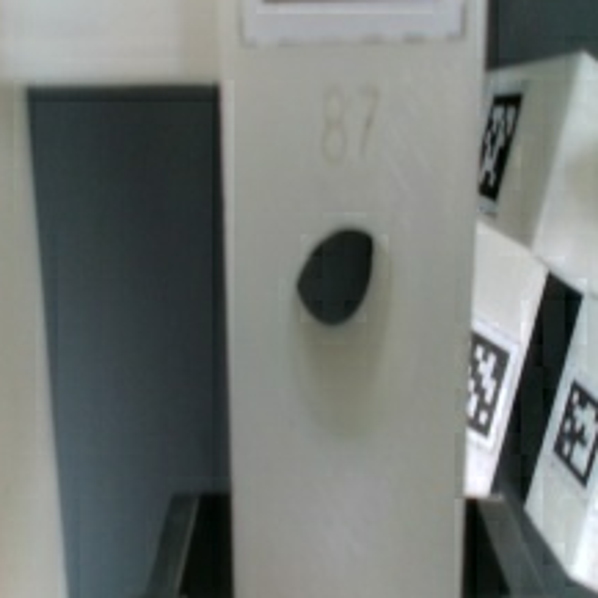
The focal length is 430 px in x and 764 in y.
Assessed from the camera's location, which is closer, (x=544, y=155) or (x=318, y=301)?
(x=544, y=155)

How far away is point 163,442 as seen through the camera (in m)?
0.187

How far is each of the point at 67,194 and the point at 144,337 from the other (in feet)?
0.141

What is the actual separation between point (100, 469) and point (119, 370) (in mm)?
27

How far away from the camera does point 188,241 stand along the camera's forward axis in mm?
177

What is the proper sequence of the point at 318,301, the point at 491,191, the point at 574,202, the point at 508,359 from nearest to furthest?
1. the point at 574,202
2. the point at 491,191
3. the point at 508,359
4. the point at 318,301

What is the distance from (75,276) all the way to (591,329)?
21.4cm

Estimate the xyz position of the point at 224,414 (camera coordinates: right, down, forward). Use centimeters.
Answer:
(-3.2, 2.8, 18.7)

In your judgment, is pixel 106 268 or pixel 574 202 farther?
pixel 106 268

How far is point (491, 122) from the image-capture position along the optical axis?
0.488ft

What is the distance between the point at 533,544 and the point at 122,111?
0.676 feet

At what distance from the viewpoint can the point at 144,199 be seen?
0.174m

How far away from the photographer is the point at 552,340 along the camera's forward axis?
188 mm

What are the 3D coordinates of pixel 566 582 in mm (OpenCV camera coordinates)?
(125, 75, 202)

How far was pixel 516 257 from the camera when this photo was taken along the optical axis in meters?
0.157

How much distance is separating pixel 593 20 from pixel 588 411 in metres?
0.089

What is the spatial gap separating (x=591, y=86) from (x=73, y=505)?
0.205 m

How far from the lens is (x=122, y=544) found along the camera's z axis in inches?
7.56

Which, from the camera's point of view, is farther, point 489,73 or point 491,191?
point 489,73

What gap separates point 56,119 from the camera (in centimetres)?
17.0

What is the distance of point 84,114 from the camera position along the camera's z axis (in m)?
0.170

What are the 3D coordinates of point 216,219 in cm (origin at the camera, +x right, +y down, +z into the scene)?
(-3.3, -1.8, 17.7)

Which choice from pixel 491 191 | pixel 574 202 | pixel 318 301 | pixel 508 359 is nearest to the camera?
pixel 574 202
